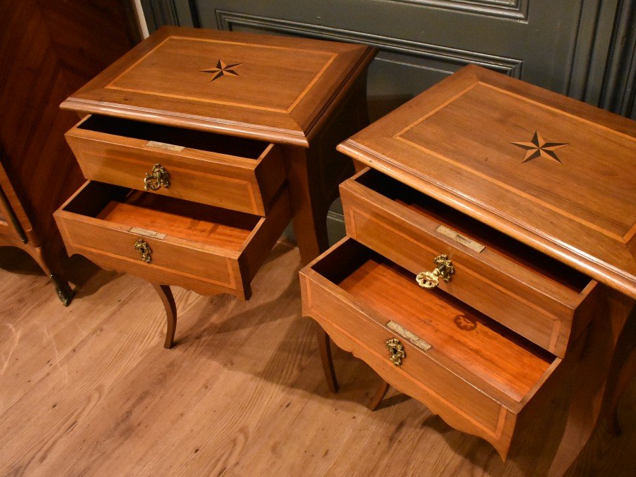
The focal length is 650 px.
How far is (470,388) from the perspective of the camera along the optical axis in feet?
2.90

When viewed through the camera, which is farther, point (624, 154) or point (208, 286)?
point (208, 286)

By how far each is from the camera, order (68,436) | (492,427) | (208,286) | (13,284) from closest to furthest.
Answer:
(492,427)
(208,286)
(68,436)
(13,284)

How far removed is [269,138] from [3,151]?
79cm

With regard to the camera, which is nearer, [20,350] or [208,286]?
[208,286]

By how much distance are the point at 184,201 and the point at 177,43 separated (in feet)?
1.14

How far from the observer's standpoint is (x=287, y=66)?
1.30 meters

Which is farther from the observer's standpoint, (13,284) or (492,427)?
(13,284)

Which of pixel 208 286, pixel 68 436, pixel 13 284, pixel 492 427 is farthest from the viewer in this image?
pixel 13 284

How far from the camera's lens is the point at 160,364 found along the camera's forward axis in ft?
5.31

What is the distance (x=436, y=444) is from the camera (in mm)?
1379

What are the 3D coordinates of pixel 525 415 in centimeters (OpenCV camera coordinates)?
(28, 24, 86)

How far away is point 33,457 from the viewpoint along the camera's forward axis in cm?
145

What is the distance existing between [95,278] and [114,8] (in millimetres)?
747

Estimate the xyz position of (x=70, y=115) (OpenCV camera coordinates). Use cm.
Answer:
(-64, -32, 171)

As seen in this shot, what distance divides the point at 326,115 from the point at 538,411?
0.61m

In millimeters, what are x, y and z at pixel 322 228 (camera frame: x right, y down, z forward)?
(10, -21, 1326)

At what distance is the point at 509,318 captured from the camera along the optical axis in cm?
92

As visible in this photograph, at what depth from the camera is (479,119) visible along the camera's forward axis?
109 cm

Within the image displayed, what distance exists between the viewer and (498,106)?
1.12 meters

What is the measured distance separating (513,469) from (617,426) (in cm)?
25

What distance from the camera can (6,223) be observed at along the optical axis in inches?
66.4

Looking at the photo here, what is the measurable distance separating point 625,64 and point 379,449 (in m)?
0.91
